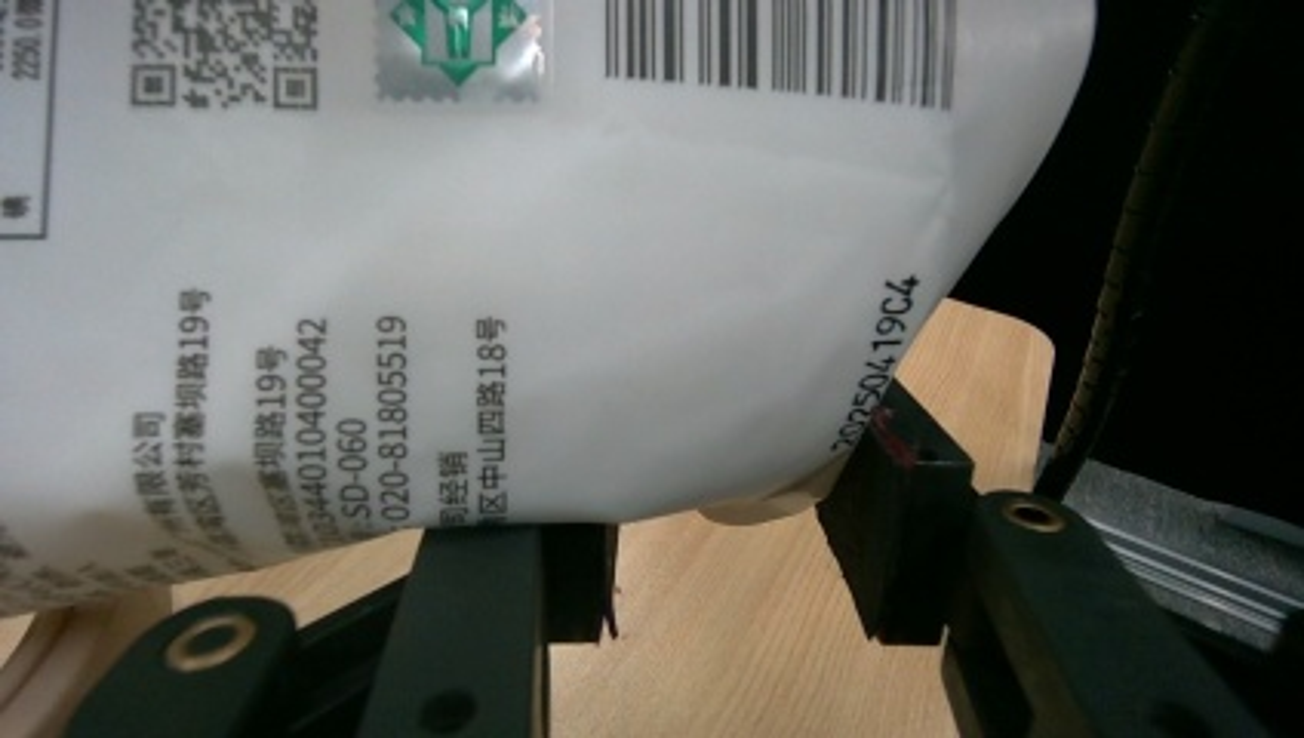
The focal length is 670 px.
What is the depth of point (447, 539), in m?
0.062
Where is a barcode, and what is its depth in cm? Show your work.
Pixel: (862, 50)
Edges: (607, 55), (954, 55)
Size in the image = 954 − 607 = 347 px
True size ≈ 3.0 cm
Depth = focal length × true size ÷ size in the image = 670 × 3.0 ÷ 347 = 5.8 cm
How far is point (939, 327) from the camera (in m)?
0.343
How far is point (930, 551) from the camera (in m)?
0.072
